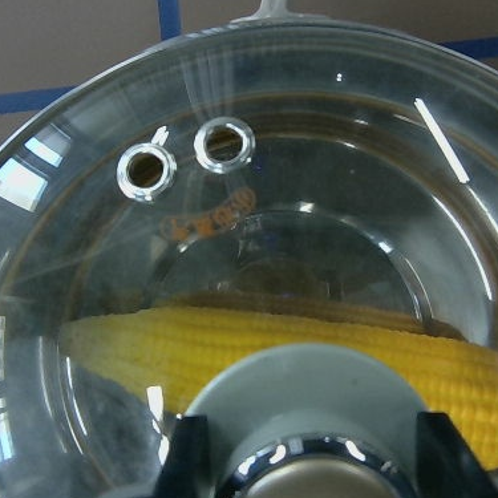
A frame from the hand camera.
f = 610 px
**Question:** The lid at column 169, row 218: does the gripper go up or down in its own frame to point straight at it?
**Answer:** Go up.

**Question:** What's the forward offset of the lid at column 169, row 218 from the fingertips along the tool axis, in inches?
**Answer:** Looks like 3.2 inches.

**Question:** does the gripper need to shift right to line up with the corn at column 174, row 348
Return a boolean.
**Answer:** false

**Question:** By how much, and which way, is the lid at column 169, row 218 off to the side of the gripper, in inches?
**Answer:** Roughly 1.9 inches to the left.

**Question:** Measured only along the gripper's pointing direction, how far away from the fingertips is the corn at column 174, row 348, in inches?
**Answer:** Around 2.8 inches forward.

